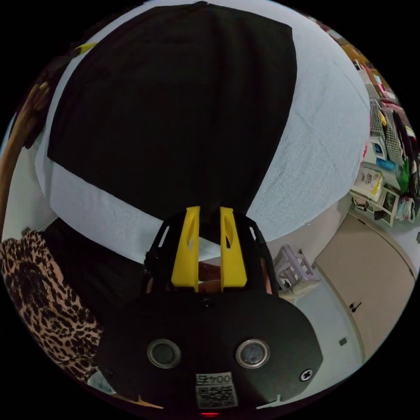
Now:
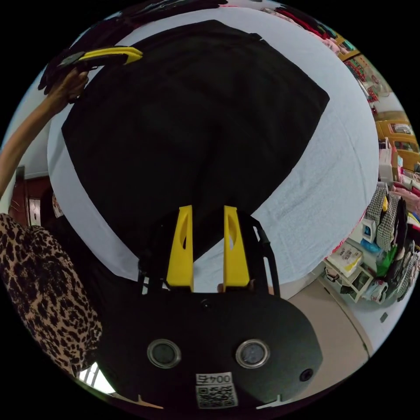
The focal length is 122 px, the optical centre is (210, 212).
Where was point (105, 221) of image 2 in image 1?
[110, 198]
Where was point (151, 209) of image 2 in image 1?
[156, 144]
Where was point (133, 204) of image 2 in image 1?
[134, 152]
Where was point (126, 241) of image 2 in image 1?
[140, 208]
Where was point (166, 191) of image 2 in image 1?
[168, 114]
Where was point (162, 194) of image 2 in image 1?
[165, 120]
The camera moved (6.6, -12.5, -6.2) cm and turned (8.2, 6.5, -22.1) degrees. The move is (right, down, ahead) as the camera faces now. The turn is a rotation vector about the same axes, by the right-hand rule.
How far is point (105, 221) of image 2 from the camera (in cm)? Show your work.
Match in image 1: (110, 198)
Lens distortion: too large to triangulate
Depth by eye ~ 28.4 cm
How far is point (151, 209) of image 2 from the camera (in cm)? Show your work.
Match in image 1: (156, 144)
Lens distortion: too large to triangulate
Depth by eye ~ 26.6 cm
